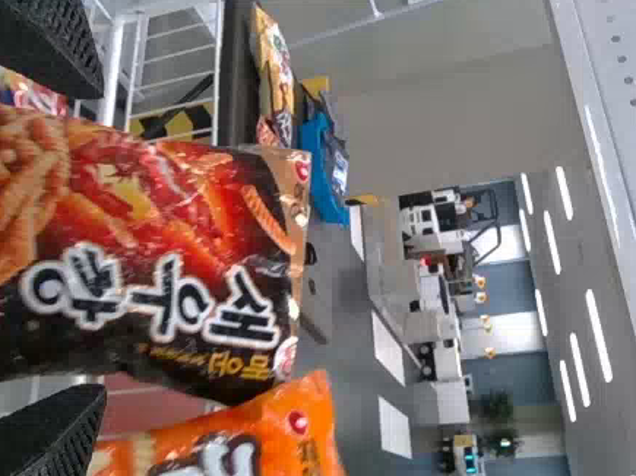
Does the camera see point (x=225, y=113) from a shorter distance than point (x=513, y=44)?
yes

Tell me the distance between the camera and the black-and-red snack bag near (x=136, y=243).
1.0 feet

I need to know: is point (x=328, y=19) over 10 feet from the camera?
no

How far back from the lens is point (x=480, y=110)?
6.8 feet

Order point (x=141, y=475) and point (x=528, y=88) by distance to the camera: which is closest?
point (x=141, y=475)

What depth does the camera see point (x=380, y=159) at?
7.7 feet

